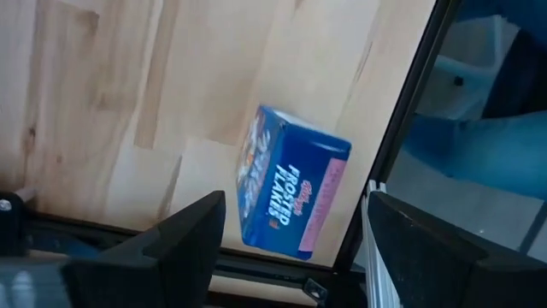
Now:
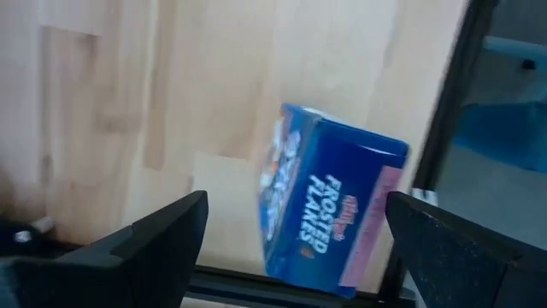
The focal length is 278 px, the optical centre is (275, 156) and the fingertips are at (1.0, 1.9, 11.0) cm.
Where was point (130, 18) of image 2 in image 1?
[134, 3]
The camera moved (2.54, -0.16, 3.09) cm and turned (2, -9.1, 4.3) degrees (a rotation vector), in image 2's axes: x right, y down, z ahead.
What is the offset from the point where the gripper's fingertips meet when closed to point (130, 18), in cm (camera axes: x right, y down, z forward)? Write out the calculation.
Same point in image 1: (134, 3)
Lens distortion: small
With the camera's turn undone = (134, 3) rotated by (-2, 9.1, -4.3) degrees = (178, 33)
Disparity in x = 178 - 130 = 48 px
Pixels from centre = 178 - 275 = -97 px
Depth = (focal length · move right - pixels from centre · move ahead) / disparity = (278 · 2.54 - (-97) · 3.09) / 48 = (706.12 - (-299.73)) / 48 = 1005.85 / 48 = 21.0 cm
Right of the camera ≈ -11.1 cm
Down from the camera ≈ -10.6 cm
Offset = (right, down, depth) - fingertips = (-11.1, -10.6, 21.0) - (1.0, 1.9, 11.0) = (-12.1, -12.5, 10.0) cm
Between the fingers? no
